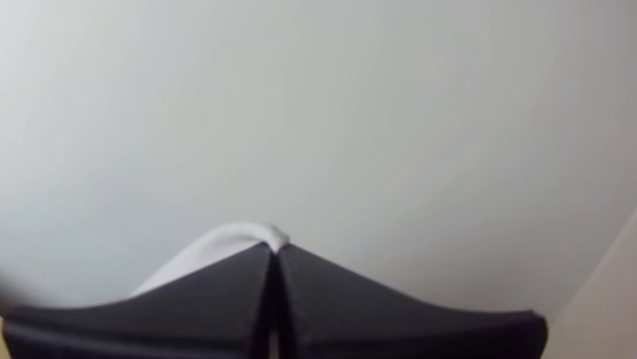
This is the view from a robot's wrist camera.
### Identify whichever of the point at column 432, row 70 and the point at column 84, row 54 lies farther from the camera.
point at column 432, row 70

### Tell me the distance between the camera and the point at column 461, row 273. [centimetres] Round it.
60

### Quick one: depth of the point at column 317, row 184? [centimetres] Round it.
48

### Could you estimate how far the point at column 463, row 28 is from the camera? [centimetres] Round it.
44

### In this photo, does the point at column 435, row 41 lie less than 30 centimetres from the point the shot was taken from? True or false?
false

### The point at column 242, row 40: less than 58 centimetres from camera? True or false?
true

